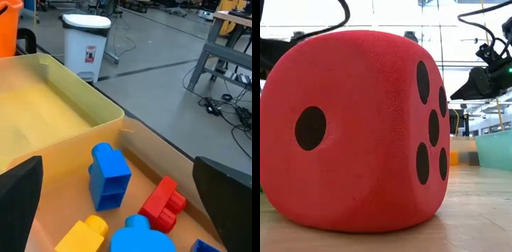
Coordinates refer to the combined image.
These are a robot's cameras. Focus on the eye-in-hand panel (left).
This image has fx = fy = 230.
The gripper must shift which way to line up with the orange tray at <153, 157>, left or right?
Measured against the claw, the orange tray at <153, 157> lies right.
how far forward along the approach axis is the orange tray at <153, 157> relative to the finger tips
To be level with the orange tray at <153, 157>, the gripper must still advance 18.1 cm.
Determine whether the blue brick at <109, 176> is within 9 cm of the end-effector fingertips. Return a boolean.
False
